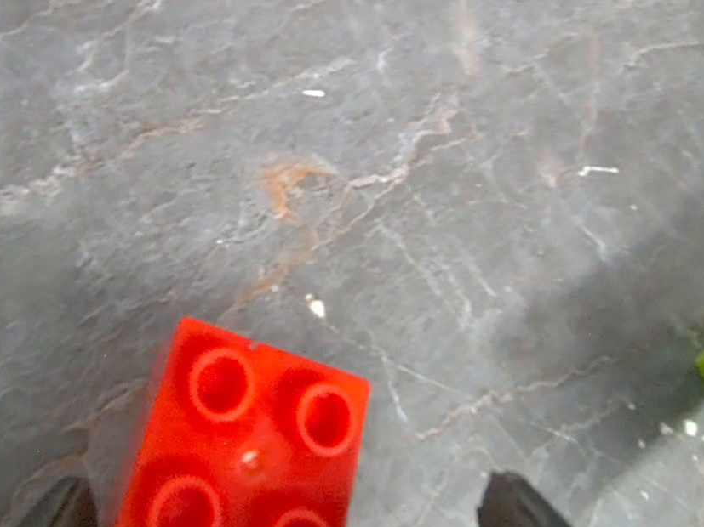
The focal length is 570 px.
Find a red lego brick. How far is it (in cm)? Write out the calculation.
Pixel: (237, 492)
Edge pixels: (142, 442), (351, 495)
Span in pixels = √((351 − 142)² + (495 − 442)²) = 216 px
True span ≈ 3.0 cm
Distance from the camera = focal length × true span ÷ span in pixels = 570 × 3.0 ÷ 216 = 7.9 cm
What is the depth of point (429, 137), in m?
0.157
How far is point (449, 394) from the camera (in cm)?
13.5
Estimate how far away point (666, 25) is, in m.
0.206
